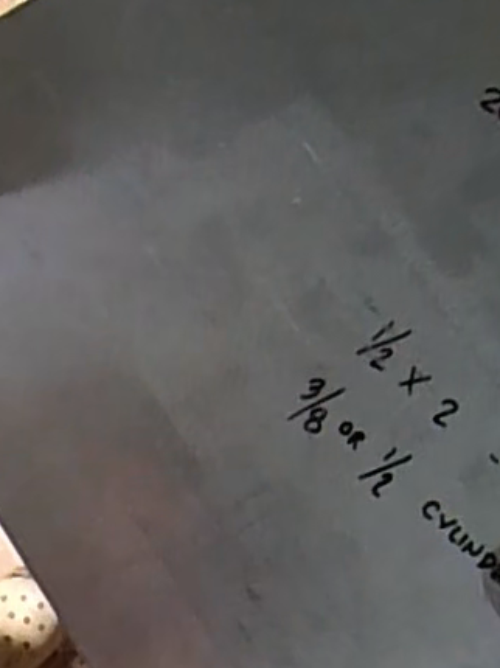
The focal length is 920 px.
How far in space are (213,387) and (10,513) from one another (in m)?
0.075

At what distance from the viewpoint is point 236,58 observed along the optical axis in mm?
333

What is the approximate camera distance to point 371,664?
27.4 centimetres

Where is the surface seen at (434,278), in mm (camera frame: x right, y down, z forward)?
(62, -18, 306)

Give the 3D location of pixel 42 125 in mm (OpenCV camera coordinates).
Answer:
(-72, -73, 328)

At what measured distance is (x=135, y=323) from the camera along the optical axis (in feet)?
1.011

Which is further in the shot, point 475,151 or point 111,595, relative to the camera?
point 475,151

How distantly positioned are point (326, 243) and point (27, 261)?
3.98 inches

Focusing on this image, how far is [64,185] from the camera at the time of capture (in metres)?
0.322

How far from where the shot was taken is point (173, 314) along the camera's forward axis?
308mm

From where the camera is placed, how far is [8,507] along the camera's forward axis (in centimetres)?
28.8

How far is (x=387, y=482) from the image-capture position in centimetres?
28.8

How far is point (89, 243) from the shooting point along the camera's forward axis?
0.315 meters

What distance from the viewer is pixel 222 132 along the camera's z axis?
32.4 centimetres

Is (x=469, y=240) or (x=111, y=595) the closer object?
(x=111, y=595)

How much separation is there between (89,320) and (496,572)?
15.4 cm

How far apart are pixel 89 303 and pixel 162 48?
98 mm

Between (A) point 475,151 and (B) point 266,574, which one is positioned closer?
(B) point 266,574

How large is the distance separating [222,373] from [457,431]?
78 mm

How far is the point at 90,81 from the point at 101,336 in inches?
3.75

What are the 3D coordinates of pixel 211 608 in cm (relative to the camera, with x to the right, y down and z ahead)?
(-1.2, 8.5, 28.1)
